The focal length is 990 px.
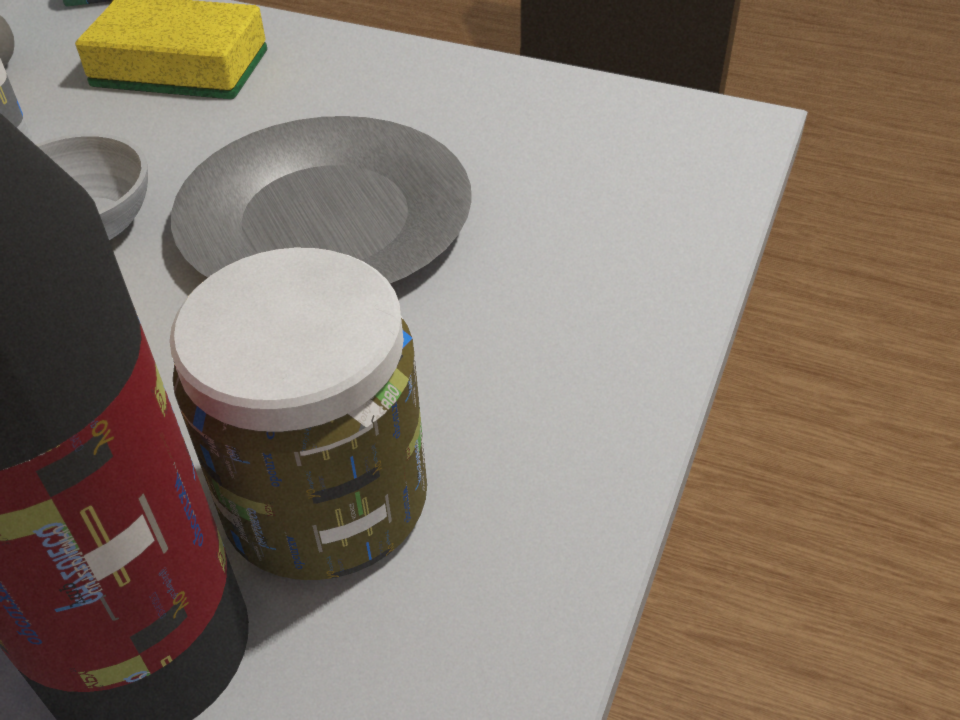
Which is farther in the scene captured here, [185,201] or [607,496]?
[185,201]

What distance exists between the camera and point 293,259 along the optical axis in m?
0.35

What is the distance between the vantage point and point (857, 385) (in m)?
1.41

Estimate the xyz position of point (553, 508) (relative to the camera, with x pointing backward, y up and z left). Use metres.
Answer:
(-0.403, -0.060, -0.030)

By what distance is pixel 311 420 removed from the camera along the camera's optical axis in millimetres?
316

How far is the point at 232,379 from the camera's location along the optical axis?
0.32m

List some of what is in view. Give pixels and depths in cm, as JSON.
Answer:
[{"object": "sponge", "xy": [173, 47], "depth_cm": 60.5}]

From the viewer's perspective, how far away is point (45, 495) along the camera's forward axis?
0.800ft

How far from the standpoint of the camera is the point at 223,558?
336 mm

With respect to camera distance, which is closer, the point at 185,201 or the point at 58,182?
the point at 58,182

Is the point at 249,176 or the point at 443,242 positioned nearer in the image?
the point at 443,242

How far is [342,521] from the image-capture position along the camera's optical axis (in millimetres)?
352

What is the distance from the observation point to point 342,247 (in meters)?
0.51

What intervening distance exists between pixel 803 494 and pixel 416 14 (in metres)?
1.42

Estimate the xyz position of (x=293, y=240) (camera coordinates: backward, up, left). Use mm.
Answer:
(-518, 63, 98)

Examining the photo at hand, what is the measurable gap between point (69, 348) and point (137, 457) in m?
0.05

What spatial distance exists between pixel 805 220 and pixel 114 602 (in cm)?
155.9

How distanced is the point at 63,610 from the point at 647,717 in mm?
916
